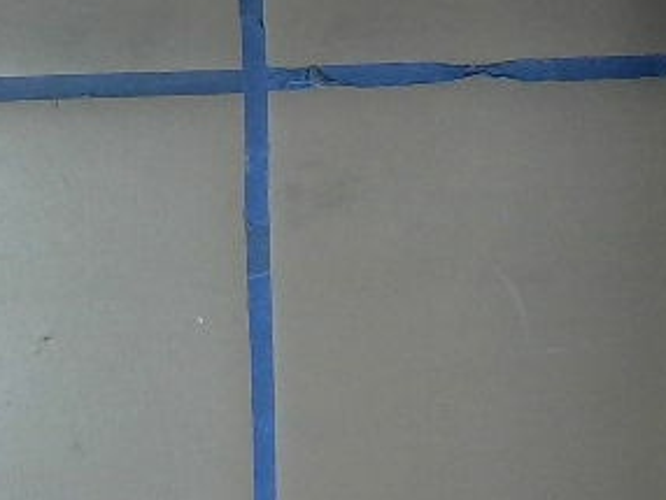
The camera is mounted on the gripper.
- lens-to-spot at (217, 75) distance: 44.6cm.
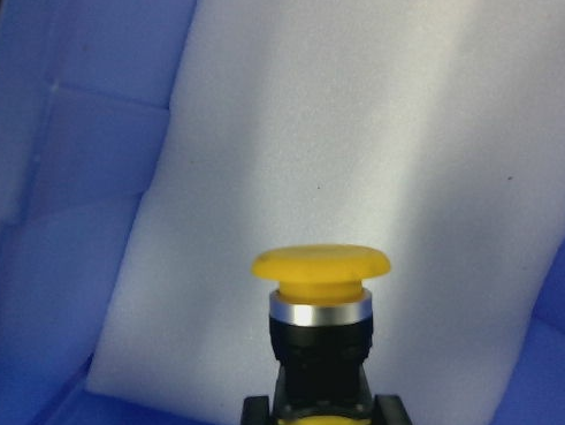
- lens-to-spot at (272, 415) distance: 14.2cm.
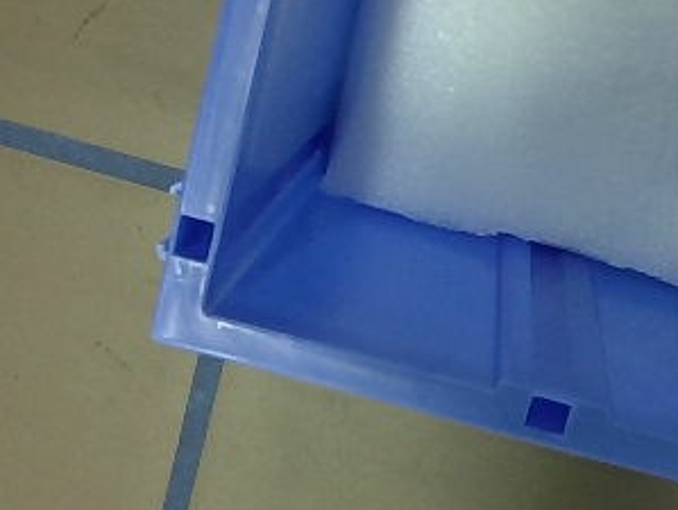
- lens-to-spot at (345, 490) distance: 42.2cm.
